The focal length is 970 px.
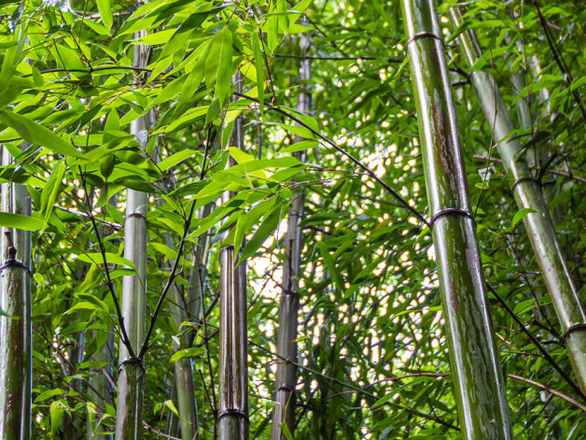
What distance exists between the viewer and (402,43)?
2.59 m

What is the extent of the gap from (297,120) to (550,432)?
1.28 meters

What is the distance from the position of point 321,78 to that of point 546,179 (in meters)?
1.32

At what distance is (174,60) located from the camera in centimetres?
144

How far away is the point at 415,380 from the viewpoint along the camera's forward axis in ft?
9.33

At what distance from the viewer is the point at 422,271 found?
3038mm

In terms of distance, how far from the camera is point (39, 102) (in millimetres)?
1428

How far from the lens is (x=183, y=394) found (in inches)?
93.4

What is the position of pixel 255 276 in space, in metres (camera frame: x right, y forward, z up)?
(-0.11, 2.84, -0.16)

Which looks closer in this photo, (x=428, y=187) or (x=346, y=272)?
(x=428, y=187)

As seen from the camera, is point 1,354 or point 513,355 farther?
point 513,355

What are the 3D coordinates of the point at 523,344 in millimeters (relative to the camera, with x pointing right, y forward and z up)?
(546, 2482, -294)

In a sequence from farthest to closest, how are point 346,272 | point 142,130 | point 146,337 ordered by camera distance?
point 346,272, point 142,130, point 146,337

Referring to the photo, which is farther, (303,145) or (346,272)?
(346,272)

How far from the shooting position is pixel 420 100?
1.43 m

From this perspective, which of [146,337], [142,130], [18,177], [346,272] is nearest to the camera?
[18,177]

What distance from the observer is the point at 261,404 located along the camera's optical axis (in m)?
3.70

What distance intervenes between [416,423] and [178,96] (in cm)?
183

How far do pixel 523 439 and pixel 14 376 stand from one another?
1.91 meters

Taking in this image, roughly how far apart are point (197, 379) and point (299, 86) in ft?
3.32

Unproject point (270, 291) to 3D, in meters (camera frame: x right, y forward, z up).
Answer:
(-0.12, 4.64, -0.33)

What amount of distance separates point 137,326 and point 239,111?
463mm

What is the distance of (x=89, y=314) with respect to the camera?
7.44ft
